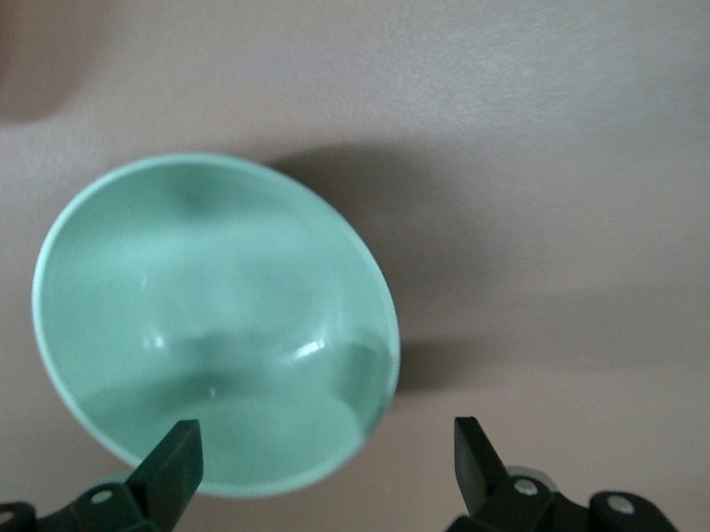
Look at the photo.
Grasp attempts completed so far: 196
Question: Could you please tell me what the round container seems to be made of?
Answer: Glossy plastic or glazed ceramic

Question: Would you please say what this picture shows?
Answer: A pale green bowl sits on a plain, light-coloured surface, with two black gripper fingers at the bottom of the view.

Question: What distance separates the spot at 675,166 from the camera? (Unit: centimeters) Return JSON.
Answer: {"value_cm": 17.1}

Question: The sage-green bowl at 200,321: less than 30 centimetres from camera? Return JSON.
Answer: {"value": true}

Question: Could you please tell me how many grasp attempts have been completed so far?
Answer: So far, 196 grasp attempts have been completed.

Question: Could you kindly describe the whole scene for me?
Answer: A shiny, mint-green bowl rests on a smooth, beige-grey surface and casts a soft shadow to its right. Two black gripper fingers with metal screws reach in from the bottom edge, one of them overlapping the bowl's rim. The rest of the surface looks bare.

